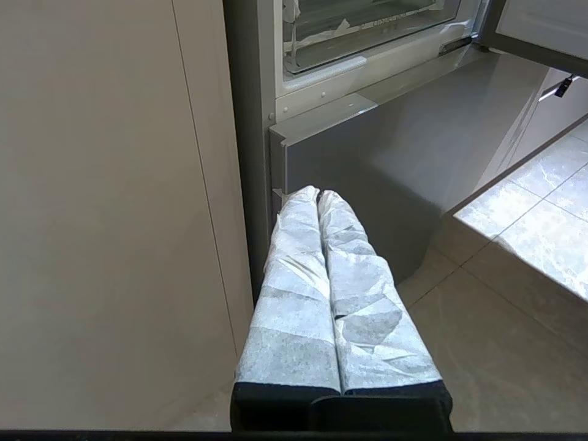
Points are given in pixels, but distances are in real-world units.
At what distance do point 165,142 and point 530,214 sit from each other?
1.617 meters

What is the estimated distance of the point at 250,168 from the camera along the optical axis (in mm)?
704

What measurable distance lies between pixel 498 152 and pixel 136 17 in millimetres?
1448

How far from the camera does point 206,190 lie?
659 millimetres

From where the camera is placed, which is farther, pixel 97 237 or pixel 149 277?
pixel 149 277

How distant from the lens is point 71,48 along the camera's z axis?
41.0 centimetres

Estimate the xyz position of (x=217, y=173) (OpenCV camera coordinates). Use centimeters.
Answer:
(-12.6, -7.9, 65.4)

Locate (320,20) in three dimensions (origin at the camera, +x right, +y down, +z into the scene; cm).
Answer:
(4.0, -31.4, 63.0)

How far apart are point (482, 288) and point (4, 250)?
136.2 centimetres

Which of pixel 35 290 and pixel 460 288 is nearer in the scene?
pixel 35 290

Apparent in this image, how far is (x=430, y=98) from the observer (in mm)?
795

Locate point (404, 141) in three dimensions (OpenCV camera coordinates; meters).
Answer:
(0.223, -0.161, 0.825)

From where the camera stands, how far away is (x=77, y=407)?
2.500 ft

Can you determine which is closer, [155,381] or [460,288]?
[155,381]

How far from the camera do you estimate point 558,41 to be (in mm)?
740

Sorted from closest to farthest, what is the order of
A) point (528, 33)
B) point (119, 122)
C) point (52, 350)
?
1. point (119, 122)
2. point (52, 350)
3. point (528, 33)

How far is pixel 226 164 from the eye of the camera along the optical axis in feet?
2.153

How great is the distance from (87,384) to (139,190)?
0.430m

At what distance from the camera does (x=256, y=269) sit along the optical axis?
88.9 centimetres

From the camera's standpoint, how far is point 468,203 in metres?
1.718

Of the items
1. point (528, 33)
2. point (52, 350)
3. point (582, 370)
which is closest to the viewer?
point (52, 350)

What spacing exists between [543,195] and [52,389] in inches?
74.95

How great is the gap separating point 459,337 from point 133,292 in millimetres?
993
